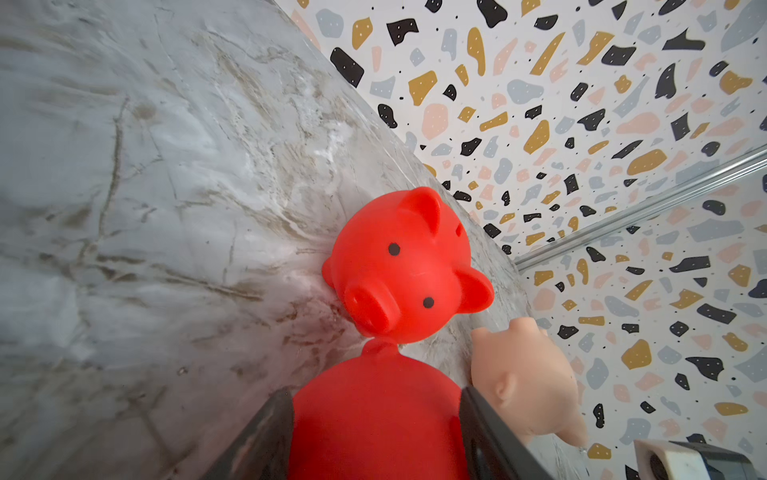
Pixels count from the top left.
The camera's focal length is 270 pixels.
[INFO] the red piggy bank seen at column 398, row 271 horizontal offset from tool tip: right 0.4 in
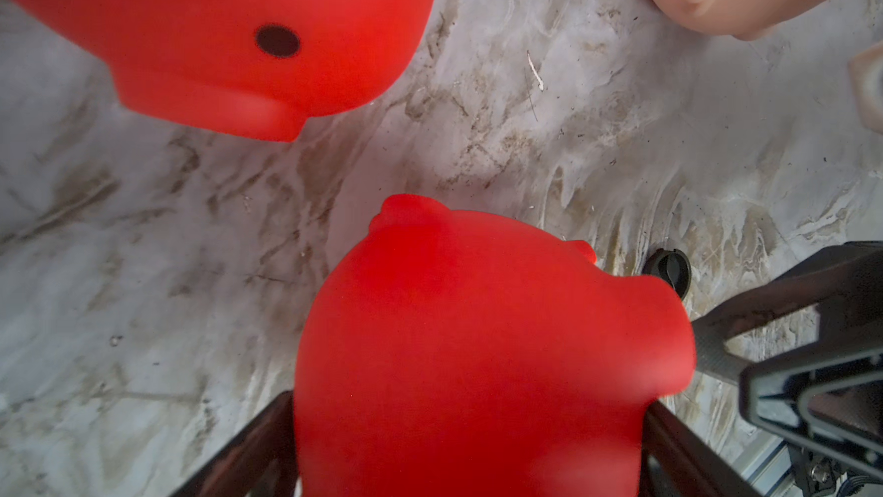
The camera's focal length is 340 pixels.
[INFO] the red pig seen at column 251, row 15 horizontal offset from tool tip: left 1.5 in
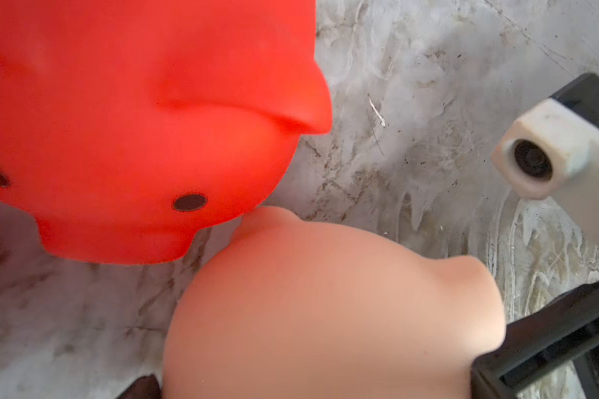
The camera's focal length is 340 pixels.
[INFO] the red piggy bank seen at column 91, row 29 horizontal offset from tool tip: left 1.6 in
